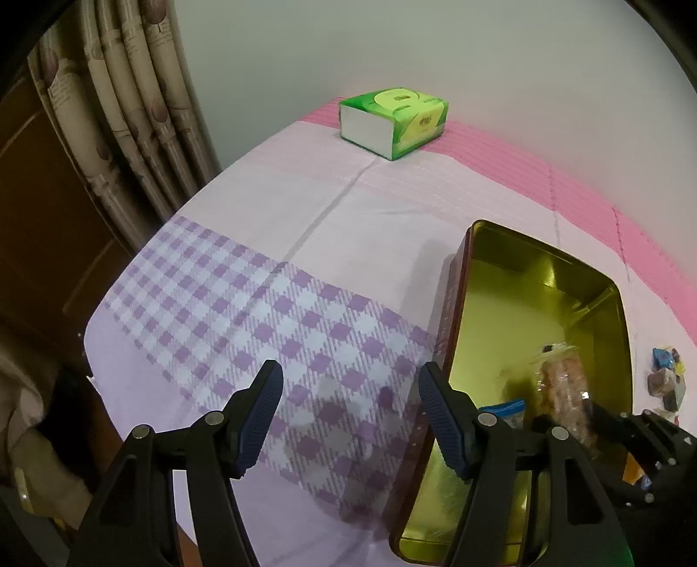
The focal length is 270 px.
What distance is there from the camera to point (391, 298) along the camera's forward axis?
0.206 meters

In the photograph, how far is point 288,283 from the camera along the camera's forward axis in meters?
0.214

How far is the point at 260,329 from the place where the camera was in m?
0.194

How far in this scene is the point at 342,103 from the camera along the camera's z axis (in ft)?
0.944

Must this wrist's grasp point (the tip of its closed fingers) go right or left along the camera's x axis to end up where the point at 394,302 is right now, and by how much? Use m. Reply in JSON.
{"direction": "right", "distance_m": 0.035}

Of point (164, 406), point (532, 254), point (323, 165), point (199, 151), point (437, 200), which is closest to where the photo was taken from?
point (164, 406)

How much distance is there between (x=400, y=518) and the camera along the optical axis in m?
0.096

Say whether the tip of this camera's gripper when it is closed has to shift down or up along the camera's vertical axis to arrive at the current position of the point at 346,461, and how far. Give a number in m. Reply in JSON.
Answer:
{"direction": "down", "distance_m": 0.069}

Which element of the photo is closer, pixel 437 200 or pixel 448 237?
pixel 448 237

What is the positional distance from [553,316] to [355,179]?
0.831ft

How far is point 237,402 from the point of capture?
0.267 feet

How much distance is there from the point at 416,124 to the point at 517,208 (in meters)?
0.165

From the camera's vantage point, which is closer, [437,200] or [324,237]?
[324,237]

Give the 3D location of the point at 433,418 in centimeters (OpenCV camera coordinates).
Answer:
(3.2, 4.6, 9.0)

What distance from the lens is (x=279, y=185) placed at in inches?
11.03

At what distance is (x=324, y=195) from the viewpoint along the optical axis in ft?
0.884

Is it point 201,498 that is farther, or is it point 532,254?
point 532,254

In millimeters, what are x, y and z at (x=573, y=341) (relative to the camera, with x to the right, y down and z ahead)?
(211, 44, 183)

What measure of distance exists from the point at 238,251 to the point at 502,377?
0.814 feet

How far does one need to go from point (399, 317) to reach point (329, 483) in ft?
0.418

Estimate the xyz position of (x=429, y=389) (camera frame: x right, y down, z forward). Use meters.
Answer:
(0.032, 0.038, 0.099)

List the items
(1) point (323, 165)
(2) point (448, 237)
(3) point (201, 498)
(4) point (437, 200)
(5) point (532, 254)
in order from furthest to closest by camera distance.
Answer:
(1) point (323, 165), (4) point (437, 200), (2) point (448, 237), (5) point (532, 254), (3) point (201, 498)

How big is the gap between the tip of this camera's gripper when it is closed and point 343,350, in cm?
5.4

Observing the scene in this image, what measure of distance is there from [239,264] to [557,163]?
0.518 m

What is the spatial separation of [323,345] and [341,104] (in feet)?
1.000

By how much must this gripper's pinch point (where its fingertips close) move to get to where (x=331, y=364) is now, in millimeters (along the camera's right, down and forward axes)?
(-12, 12, 48)

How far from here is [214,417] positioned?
2.82 inches
